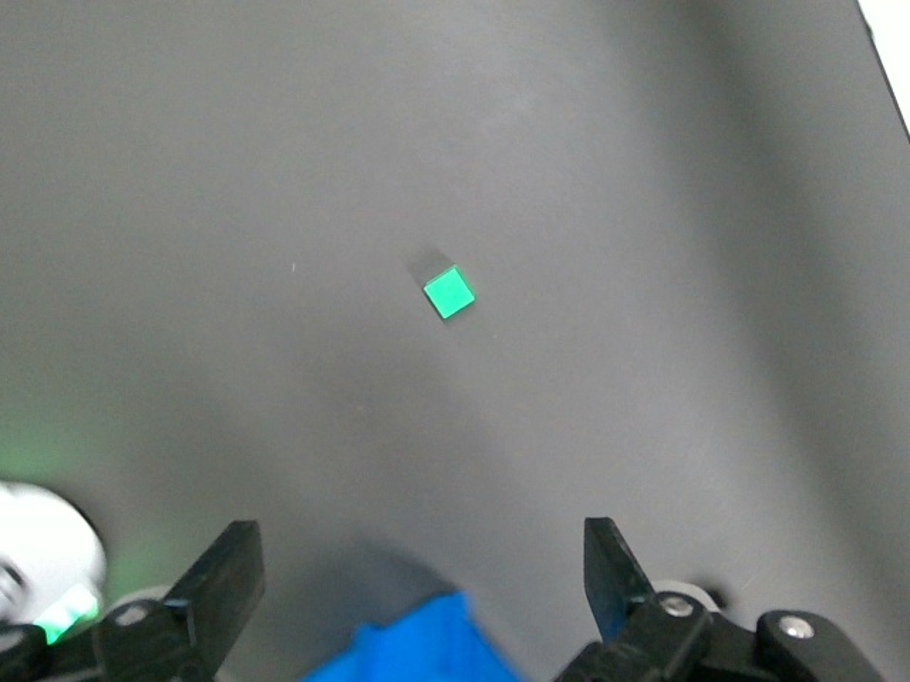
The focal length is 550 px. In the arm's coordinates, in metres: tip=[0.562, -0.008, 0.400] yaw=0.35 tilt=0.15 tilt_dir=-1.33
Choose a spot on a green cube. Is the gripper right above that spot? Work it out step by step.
Green cube: at (450, 294)
Going straight down, the gripper lands at: (455, 314)
Offset right in the picture ≈ -0.005 m
Offset up in the picture ≈ 0.020 m
Picture right, in the arm's axes = (cos(yaw), sin(yaw)) = (cos(0.35), sin(0.35)) = (0.939, 0.343)
Picture up, in the arm's axes = (-sin(yaw), cos(yaw)) = (-0.343, 0.939)
Move = offset right × picture right + offset up × picture up = -0.005 × (0.939, 0.343) + 0.020 × (-0.343, 0.939) = (-0.012, 0.017) m
Goal = tip + move = (0.562, -0.008) + (-0.012, 0.017) = (0.550, 0.009) m
Length of the move = √((-0.012)² + 0.017²) = 0.021 m
Lined up (within 0.02 m)? 0.021 ≥ 0.02, so no
